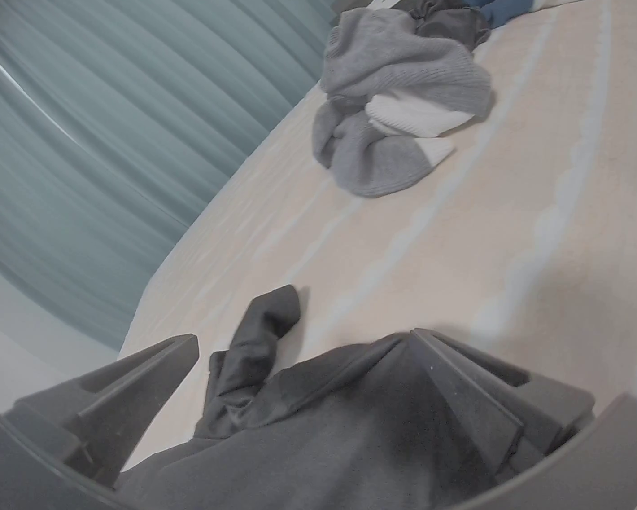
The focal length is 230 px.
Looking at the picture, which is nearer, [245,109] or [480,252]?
[480,252]

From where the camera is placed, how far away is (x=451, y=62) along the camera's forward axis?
13.1cm

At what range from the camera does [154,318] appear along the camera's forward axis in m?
0.55

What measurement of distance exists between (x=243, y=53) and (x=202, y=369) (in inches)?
55.35

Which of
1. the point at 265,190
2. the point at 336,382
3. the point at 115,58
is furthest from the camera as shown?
the point at 115,58

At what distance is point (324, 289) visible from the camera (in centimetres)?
18.3

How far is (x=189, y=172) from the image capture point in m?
1.18

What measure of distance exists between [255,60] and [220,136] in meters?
0.48

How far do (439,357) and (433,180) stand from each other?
5.27 inches

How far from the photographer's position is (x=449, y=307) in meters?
0.11

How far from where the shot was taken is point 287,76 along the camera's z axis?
1058 millimetres

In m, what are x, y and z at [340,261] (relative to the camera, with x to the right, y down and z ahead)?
(0.018, 0.006, 0.186)

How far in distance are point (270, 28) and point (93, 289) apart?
2230mm

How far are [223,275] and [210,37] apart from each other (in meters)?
1.32

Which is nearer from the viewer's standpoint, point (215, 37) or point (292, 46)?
point (215, 37)

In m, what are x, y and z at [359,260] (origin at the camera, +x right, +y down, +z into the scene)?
(0.031, 0.004, 0.174)

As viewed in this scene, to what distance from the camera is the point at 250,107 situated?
1.09 metres

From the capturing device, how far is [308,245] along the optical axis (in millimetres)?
228

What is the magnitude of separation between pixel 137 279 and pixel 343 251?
1841 mm

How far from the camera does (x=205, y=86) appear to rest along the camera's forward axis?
3.121 ft

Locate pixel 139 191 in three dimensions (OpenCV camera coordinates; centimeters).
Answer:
(-108.2, -35.3, 112.7)

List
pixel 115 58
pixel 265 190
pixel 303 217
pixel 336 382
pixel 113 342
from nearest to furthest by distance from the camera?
pixel 336 382
pixel 303 217
pixel 265 190
pixel 115 58
pixel 113 342

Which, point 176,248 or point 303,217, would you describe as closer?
point 303,217
